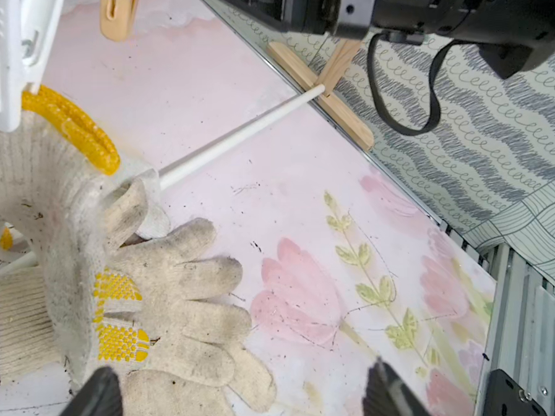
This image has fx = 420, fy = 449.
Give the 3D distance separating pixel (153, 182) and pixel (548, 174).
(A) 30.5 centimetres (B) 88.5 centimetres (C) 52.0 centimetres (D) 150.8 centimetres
C
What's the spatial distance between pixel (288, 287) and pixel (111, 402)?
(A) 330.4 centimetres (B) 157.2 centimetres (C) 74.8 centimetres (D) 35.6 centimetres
D
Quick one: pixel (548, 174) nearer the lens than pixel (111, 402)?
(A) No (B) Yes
A
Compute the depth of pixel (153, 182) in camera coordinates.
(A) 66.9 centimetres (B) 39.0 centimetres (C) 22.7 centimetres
B
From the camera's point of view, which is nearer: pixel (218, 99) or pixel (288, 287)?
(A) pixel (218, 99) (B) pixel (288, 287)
B
